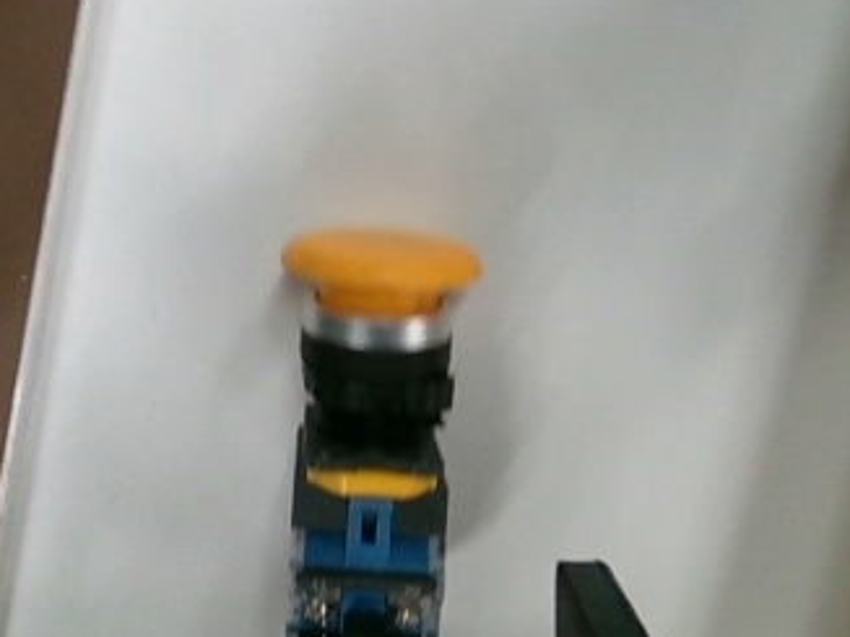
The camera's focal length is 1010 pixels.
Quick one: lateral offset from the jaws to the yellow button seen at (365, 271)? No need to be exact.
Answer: Right 18 millimetres.
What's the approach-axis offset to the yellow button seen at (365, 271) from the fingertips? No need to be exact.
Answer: 36 millimetres.
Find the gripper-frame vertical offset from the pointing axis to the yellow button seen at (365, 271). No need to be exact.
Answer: Up 45 millimetres.
